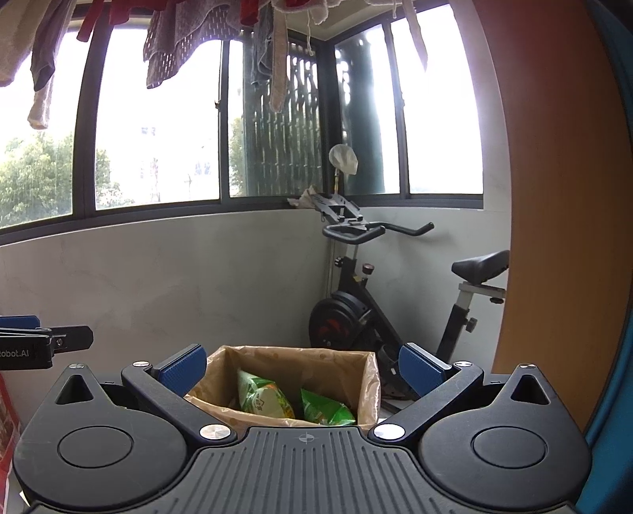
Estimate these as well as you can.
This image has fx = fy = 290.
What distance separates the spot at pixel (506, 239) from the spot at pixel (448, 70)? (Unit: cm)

roughly 91.0 cm

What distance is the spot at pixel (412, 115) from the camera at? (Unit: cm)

roughly 135.4 cm

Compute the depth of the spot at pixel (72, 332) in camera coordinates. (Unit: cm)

roughly 16.6 cm

